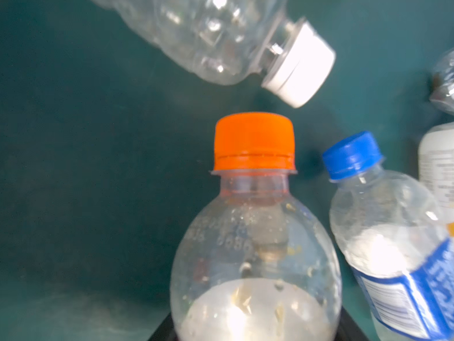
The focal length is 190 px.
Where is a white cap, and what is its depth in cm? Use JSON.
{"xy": [297, 79], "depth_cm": 8.6}
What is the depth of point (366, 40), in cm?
14.4
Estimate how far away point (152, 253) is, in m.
0.10
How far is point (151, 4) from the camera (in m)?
0.07
